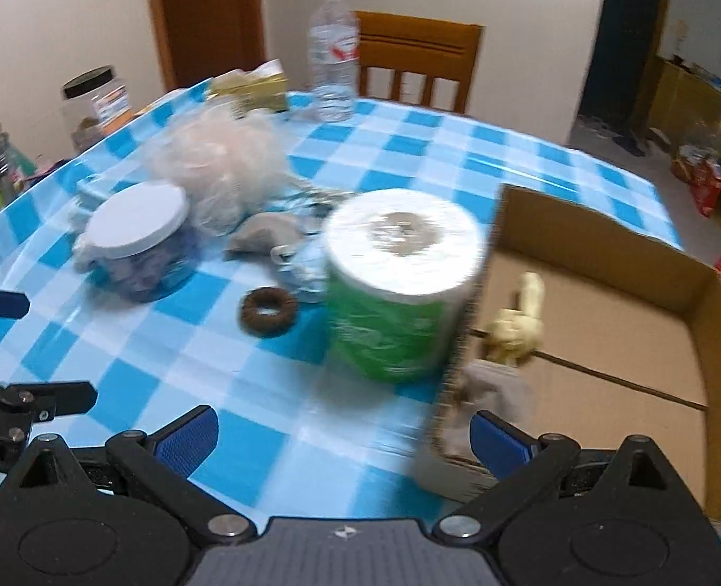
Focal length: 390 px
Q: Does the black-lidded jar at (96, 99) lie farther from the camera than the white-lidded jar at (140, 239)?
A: yes
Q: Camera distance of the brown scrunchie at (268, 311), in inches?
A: ~12.6 in
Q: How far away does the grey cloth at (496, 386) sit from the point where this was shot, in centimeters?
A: ~23.3 cm
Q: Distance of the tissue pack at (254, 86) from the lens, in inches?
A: ~22.1 in
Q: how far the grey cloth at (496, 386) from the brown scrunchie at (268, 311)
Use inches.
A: ~7.4 in
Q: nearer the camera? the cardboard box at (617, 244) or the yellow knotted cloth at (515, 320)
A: the yellow knotted cloth
